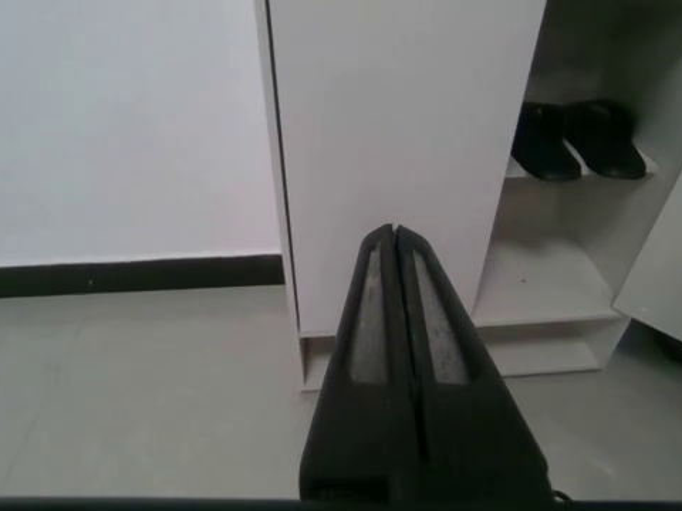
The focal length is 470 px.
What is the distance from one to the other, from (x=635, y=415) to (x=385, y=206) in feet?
1.985

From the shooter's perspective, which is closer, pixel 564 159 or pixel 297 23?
pixel 297 23

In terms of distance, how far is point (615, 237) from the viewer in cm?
74.5

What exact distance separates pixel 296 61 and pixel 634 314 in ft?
2.035

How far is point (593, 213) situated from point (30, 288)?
108.0 cm

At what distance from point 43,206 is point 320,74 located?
65.8 cm

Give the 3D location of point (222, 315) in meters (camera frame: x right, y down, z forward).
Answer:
(-0.232, 0.119, 0.925)

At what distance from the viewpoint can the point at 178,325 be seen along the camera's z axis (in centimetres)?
91.1

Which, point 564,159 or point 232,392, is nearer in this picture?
point 564,159

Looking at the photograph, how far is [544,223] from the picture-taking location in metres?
0.893

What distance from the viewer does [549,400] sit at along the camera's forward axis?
0.792 m

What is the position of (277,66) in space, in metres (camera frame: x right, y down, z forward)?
(-0.058, -0.177, 0.439)

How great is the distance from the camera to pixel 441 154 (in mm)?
520

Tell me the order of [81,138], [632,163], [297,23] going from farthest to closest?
1. [81,138]
2. [632,163]
3. [297,23]

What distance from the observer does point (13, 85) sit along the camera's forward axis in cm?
72.9

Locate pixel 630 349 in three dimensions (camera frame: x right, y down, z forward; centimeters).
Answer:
(55.4, 18.1, 86.7)

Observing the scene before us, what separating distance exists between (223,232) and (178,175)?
0.137 meters

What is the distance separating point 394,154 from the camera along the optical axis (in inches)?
20.20

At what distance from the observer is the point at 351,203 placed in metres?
0.546

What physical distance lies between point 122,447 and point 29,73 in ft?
1.954

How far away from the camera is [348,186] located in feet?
1.744

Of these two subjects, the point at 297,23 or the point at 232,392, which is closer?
the point at 297,23

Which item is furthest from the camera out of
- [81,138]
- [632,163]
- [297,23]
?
[81,138]
